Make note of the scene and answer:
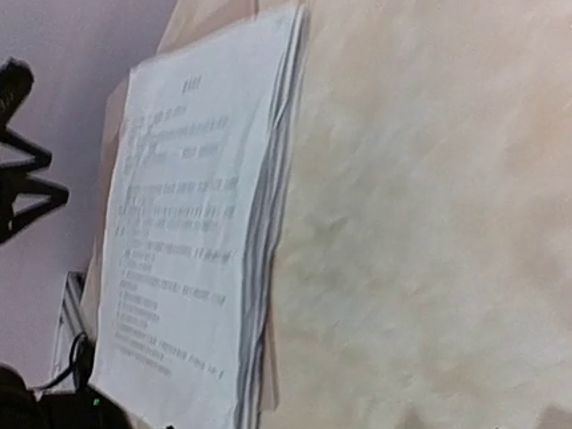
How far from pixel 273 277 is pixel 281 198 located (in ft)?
0.147

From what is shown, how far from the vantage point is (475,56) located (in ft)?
0.586

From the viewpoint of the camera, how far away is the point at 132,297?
395mm

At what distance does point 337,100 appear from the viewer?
23.8 centimetres

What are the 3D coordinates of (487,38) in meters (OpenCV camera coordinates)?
(0.086, -0.078, 0.175)

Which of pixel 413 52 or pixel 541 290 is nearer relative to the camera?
pixel 541 290

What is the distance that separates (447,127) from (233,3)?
0.234m

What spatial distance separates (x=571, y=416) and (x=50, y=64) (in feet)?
1.744

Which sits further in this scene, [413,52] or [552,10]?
[413,52]

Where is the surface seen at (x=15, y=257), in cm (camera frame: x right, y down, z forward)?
(-35.0, 5.2, 51.8)

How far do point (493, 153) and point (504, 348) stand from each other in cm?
7.7

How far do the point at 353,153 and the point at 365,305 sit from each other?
0.075m

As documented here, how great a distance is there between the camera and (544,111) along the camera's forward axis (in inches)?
6.02

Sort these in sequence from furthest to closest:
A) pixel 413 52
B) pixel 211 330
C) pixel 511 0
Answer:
pixel 211 330 > pixel 413 52 > pixel 511 0

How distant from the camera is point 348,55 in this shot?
237mm

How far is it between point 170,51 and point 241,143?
185 millimetres

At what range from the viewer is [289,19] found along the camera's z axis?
28.1 centimetres

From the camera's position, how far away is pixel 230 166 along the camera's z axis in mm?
303

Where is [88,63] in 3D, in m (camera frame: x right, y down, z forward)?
(-0.223, -0.168, 0.462)

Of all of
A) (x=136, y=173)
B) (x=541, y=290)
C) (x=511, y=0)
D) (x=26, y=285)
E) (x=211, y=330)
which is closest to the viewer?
(x=541, y=290)

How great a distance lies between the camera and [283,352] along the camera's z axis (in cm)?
24.0

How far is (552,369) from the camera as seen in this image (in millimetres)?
136

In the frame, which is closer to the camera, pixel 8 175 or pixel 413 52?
pixel 413 52
